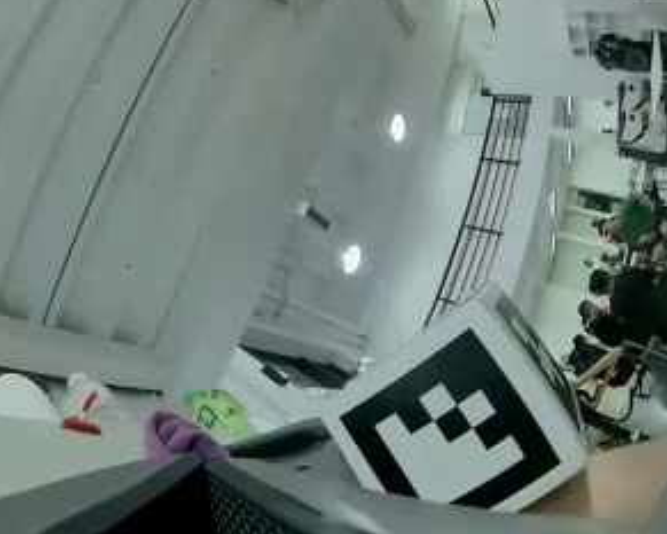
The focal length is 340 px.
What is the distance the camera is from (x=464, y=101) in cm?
594.2

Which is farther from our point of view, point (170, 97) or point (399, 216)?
point (399, 216)

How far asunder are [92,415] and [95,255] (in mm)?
979

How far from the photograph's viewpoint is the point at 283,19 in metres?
1.457

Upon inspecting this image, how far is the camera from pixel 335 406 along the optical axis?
0.384 ft

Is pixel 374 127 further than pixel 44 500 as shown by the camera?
Yes

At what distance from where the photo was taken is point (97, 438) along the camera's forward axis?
18.8 cm

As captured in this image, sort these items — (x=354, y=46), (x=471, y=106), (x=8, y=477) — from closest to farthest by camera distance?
(x=8, y=477), (x=354, y=46), (x=471, y=106)

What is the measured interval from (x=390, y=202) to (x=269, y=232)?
441.9cm

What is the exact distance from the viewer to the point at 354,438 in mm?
113

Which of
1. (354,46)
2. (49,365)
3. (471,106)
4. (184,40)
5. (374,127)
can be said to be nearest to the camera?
(49,365)

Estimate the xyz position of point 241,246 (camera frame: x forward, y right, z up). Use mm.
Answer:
(1313, -349, 83)

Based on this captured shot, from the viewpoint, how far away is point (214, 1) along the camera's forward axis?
117.2cm

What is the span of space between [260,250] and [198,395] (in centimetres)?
93.5

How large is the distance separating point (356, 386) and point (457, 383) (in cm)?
3.2

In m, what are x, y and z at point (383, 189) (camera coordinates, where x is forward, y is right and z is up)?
(5.345, 0.776, 1.158)

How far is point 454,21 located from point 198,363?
7.321m

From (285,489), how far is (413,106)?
6.126 m

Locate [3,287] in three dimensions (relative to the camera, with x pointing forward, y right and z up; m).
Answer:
(0.790, -1.062, -0.063)

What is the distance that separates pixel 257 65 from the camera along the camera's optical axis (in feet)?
4.609

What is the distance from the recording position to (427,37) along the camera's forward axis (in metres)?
5.381

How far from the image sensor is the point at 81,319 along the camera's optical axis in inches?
40.95
